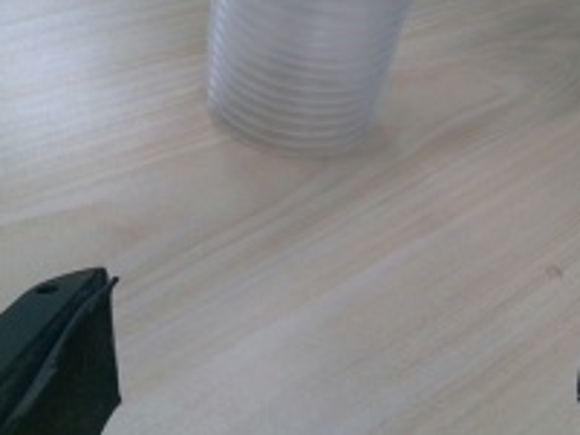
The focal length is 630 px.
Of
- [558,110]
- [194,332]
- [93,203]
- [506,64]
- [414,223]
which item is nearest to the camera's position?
[194,332]

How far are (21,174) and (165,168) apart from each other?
1.89 inches

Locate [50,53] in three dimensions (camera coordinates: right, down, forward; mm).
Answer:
(-98, -67, 260)

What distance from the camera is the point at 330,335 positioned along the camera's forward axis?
188 millimetres

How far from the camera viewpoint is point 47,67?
253mm

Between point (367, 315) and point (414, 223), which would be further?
point (414, 223)

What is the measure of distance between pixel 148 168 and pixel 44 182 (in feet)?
0.116

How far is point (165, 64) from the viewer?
26.9 centimetres

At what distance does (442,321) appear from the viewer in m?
0.201

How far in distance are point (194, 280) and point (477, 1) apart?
0.265 meters

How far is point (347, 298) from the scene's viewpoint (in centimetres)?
20.0

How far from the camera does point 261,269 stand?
0.202 m

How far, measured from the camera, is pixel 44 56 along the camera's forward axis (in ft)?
0.845

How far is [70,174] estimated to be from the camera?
215 mm

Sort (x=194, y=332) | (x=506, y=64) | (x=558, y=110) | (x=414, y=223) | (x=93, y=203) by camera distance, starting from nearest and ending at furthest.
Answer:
(x=194, y=332), (x=93, y=203), (x=414, y=223), (x=558, y=110), (x=506, y=64)

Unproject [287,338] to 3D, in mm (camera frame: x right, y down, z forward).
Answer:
(-1, 36, 185)

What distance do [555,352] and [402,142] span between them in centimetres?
10.5

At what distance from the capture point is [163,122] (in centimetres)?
24.3

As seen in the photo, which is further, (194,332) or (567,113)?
(567,113)

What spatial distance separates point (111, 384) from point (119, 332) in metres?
0.084

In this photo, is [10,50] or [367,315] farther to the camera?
[10,50]

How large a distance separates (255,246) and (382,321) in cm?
4.8

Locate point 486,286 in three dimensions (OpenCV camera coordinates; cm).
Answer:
(6.8, 2.4, 21.5)
